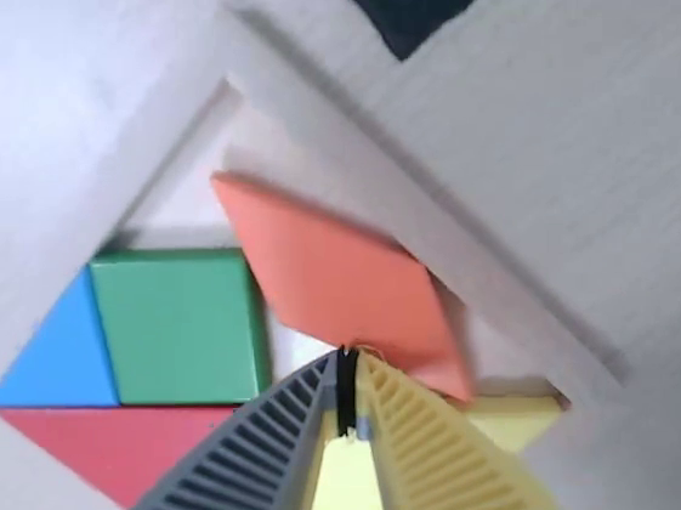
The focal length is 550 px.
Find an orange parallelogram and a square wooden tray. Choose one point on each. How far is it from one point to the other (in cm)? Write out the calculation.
Orange parallelogram: at (346, 285), depth ≈ 12.3 cm
Square wooden tray: at (401, 224), depth ≈ 12.2 cm
Difference across the image ≈ 1.8 cm
Depth difference = 12.3 − 12.2 = 0.1 cm
Straight-line distance = √(difference across the image² + depth difference²) = √(1.8² + 0.1²) = 1.8 cm
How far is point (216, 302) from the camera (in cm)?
12.3
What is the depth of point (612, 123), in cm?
11.5
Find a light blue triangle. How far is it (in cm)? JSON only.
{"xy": [61, 357], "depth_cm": 13.0}
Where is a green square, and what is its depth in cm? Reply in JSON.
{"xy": [180, 326], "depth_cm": 12.6}
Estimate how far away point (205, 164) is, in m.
0.12
